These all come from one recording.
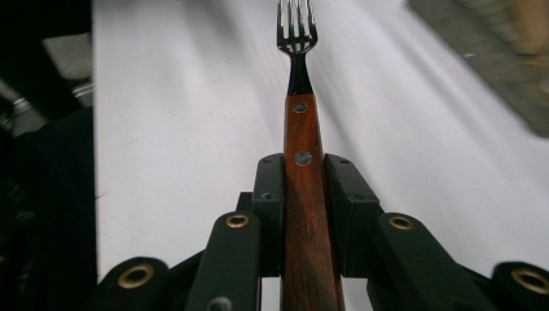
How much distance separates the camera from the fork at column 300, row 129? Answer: 4.5 in.
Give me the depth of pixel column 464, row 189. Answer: 6.0 in.
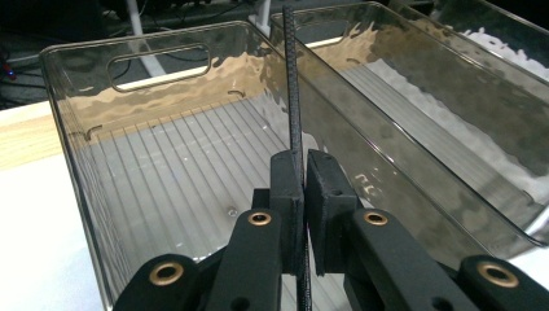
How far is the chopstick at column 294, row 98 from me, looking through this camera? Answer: 5.1 in.
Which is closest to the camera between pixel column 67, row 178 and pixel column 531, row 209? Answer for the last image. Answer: Pixel column 67, row 178.
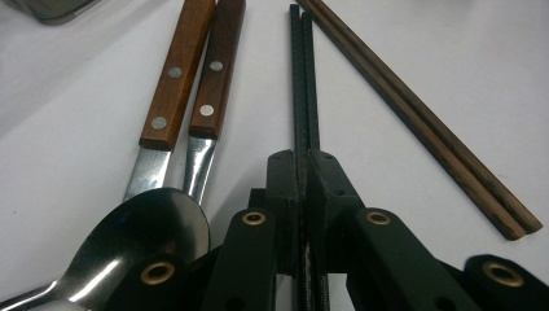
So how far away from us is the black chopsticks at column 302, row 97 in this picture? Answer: 5.6 in.
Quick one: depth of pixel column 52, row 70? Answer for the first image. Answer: 13.8 in.
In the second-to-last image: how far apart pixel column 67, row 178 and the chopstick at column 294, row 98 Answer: 7.3 in.
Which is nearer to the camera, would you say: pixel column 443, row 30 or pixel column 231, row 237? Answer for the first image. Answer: Pixel column 231, row 237.
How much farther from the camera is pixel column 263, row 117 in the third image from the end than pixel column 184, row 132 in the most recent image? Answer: 2.9 in.
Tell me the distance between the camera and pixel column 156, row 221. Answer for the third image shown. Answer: 2.9 in.
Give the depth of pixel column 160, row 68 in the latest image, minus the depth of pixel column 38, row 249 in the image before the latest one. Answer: -1.2 in.
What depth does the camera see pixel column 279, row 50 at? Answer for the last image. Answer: 6.3 in.
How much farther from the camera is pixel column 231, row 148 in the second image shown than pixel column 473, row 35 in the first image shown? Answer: 2.8 in.
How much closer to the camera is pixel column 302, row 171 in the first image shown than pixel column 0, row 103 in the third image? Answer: 1.2 in.
